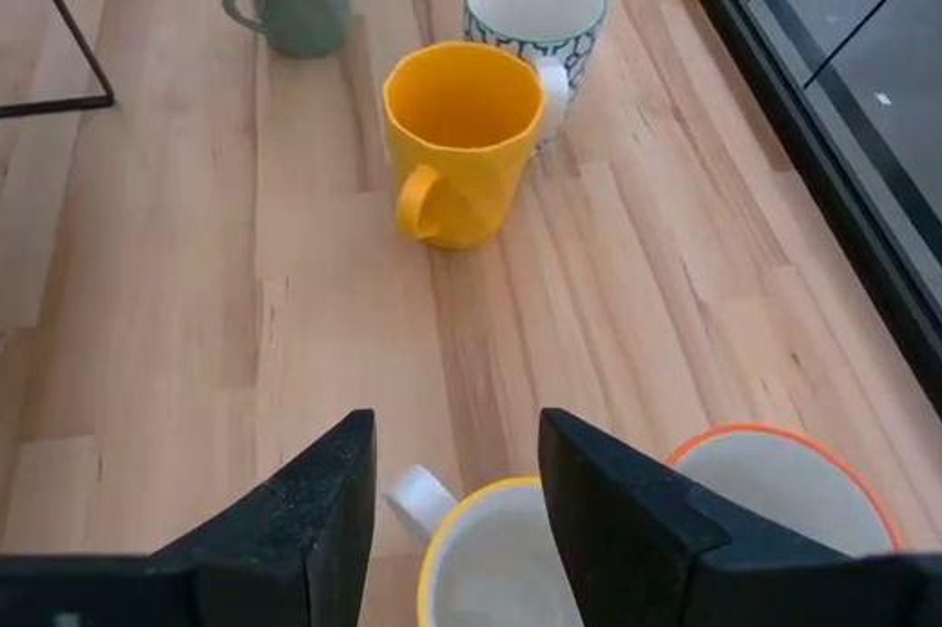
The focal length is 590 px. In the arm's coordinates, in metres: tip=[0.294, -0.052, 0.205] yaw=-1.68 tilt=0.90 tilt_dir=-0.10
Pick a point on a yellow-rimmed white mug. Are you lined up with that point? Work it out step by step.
Yellow-rimmed white mug: at (495, 571)
Going straight down, the gripper lands at: (449, 546)
Gap right in the image ~ 0.020 m
Gap up in the image ~ -0.003 m
Image right, in the arm's axes = (cos(yaw), sin(yaw)) = (cos(-1.68), sin(-1.68)) = (-0.109, -0.994)
Image up, in the arm's axes = (-sin(yaw), cos(yaw)) = (0.994, -0.109)
Move = gap right * image right + gap up * image up = 0.020 * (-0.109, -0.994) + (-0.003) * (0.994, -0.109) = (-0.005, -0.020) m
New position = tip + move = (0.294, -0.052) + (-0.005, -0.020) = (0.289, -0.072) m
Length of the move = sqrt((-0.005)**2 + (-0.020)**2) = 0.021 m
Lined up (within 0.02 m)? 0.021 >= 0.02, so no
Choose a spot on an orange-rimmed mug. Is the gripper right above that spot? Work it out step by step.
Orange-rimmed mug: at (776, 490)
Going straight down, the gripper lands at: (449, 546)
Gap right in the image ~ 0.129 m
Gap up in the image ~ 0.023 m
Image right, in the arm's axes = (cos(yaw), sin(yaw)) = (cos(-1.68), sin(-1.68)) = (-0.109, -0.994)
Image up, in the arm's axes = (-sin(yaw), cos(yaw)) = (0.994, -0.109)
Move = gap right * image right + gap up * image up = 0.129 * (-0.109, -0.994) + 0.023 * (0.994, -0.109) = (0.009, -0.131) m
New position = tip + move = (0.294, -0.052) + (0.009, -0.131) = (0.303, -0.183) m
Length of the move = sqrt(0.009**2 + (-0.131)**2) = 0.131 m
Lined up (within 0.02 m)? 0.131 >= 0.02, so no
